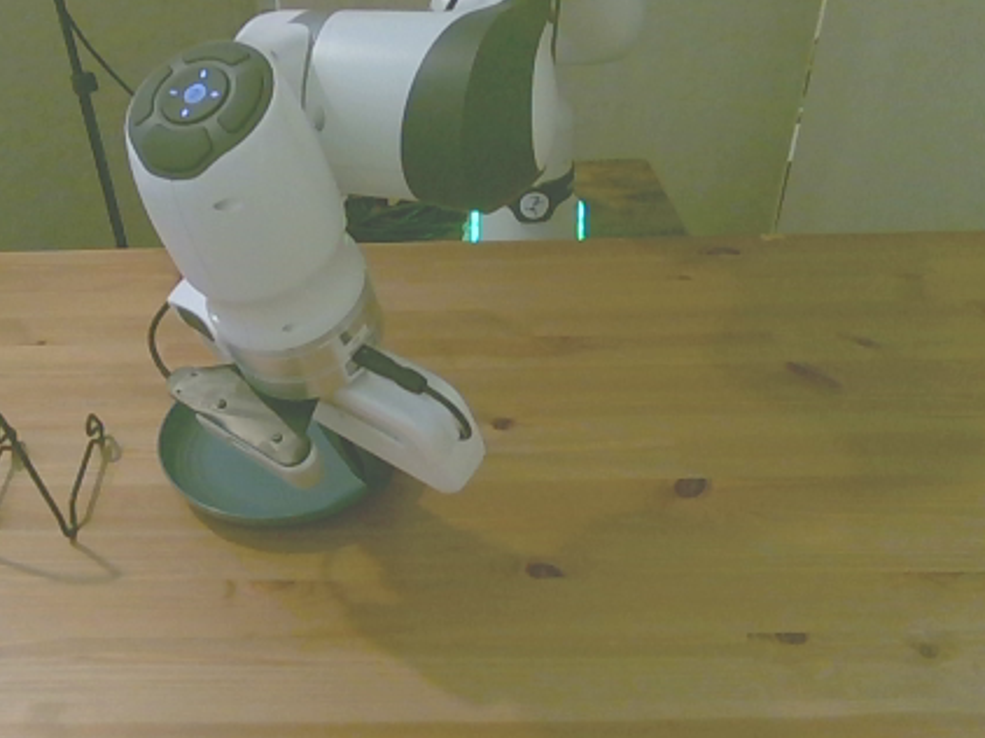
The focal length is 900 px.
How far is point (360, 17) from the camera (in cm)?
44.8
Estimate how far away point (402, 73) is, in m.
0.42
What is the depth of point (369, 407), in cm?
48.6
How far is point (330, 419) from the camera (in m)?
0.55
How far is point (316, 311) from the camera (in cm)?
44.7
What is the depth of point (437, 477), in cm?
49.8
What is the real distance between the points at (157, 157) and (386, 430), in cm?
20.5
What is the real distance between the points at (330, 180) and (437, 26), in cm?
8.9
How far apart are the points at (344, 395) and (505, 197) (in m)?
0.14
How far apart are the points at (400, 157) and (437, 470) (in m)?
0.17
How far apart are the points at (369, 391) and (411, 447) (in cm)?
3.8
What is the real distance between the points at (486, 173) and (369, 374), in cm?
13.2
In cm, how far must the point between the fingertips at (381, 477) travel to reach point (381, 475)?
2.6
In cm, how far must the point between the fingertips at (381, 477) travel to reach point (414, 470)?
13.8
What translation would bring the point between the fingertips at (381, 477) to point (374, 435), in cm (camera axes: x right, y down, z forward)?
-0.2, -4.9, -13.3
